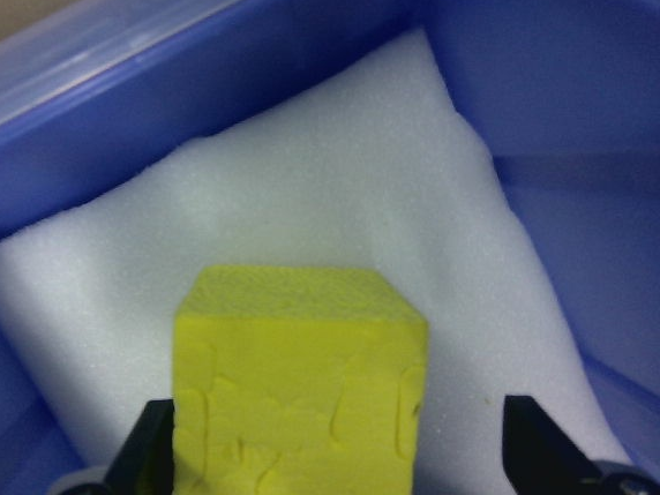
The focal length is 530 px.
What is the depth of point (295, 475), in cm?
12.0
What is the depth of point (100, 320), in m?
0.174
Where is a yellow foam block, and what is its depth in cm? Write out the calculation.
Location: (298, 403)
Edge pixels: (173, 380), (425, 380)
Apparent size = 425 - 173 = 252 px
Physical size ≈ 5.5 cm
Depth = focal length × physical size / apparent size = 530 × 5.5 / 252 = 11.6 cm
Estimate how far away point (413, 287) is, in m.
0.180
